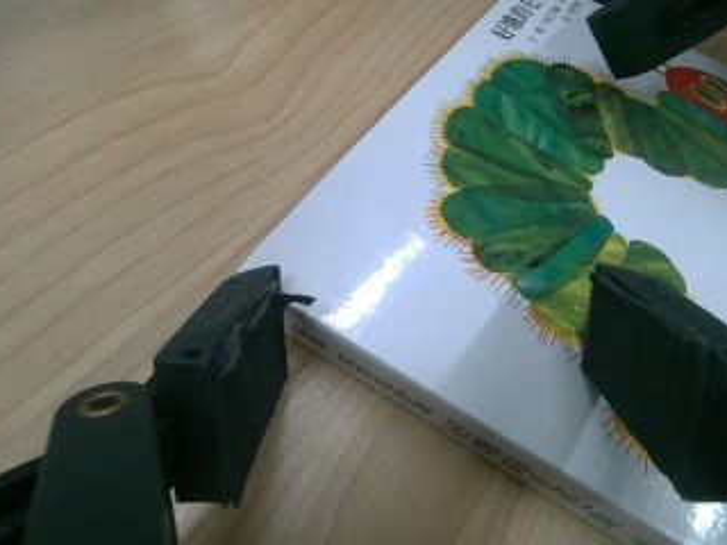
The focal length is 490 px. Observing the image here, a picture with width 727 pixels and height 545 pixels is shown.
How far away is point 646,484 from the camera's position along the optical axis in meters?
0.083

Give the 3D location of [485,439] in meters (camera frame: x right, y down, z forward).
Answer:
(0.022, 0.030, 0.088)

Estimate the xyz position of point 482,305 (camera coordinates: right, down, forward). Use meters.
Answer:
(0.024, 0.006, 0.096)

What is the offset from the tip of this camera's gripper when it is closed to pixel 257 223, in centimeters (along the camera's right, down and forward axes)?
(-4.2, -2.0, 1.9)

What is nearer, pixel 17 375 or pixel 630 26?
pixel 17 375

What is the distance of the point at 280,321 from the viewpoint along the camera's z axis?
0.293 feet

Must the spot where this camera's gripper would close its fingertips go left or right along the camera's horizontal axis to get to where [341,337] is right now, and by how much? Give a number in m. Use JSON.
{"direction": "left", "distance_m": 0.018}

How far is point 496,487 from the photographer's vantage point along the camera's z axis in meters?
0.106

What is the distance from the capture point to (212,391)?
0.065 m

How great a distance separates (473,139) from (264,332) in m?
0.084

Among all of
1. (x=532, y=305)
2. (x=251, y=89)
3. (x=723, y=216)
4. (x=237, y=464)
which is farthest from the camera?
(x=251, y=89)

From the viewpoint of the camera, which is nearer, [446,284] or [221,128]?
[446,284]

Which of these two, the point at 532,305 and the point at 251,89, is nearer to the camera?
the point at 532,305

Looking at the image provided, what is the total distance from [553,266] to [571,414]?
32mm

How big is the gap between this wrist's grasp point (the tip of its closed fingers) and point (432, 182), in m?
0.030

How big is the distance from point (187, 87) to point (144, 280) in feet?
0.224

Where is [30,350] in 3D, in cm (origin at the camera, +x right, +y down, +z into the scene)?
(-7.1, 1.7, 10.8)

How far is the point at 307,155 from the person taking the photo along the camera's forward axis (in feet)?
0.482

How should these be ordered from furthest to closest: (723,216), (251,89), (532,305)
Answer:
(251,89) → (723,216) → (532,305)

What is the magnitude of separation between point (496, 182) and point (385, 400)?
0.195 ft

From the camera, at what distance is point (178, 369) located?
0.064 meters

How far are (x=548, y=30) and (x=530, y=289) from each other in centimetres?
12.4

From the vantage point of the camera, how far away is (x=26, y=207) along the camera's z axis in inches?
4.92

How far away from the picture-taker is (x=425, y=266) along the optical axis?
9.9 cm

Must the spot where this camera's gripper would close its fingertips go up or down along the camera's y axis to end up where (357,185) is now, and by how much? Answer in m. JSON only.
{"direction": "up", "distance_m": 0.028}

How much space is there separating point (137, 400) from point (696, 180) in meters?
0.153

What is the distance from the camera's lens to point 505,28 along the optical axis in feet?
0.575
